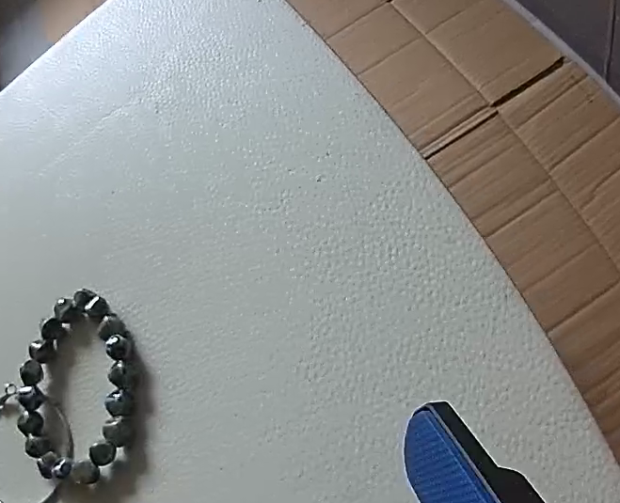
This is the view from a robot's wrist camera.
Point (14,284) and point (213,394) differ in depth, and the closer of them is point (213,394).
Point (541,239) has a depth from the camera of 23.7 inches.
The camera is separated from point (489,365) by 5.9 inches.
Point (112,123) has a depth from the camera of 9.5 inches.
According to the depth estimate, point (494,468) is 3.6 inches from the camera.
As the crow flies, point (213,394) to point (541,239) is 20.3 inches.
